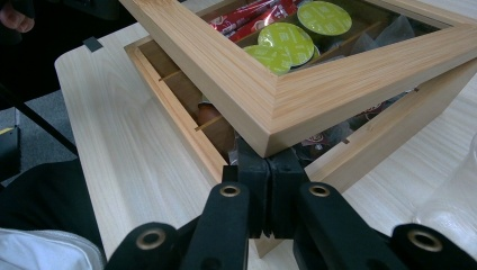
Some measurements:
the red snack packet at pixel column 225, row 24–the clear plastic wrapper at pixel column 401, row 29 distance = 0.16 metres
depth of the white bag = 0.22 metres
